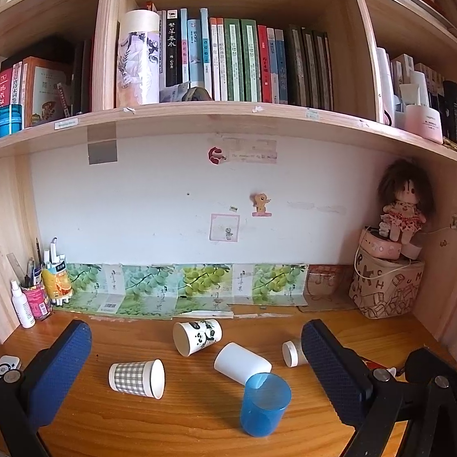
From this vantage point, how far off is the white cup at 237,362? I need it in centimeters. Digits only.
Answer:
40.6
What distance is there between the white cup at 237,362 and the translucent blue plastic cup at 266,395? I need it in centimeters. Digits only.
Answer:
12.4
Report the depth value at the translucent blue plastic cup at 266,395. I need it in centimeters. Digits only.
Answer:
28.4
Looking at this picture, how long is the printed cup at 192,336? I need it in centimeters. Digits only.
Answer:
10.2
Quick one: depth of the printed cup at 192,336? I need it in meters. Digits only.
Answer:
0.466
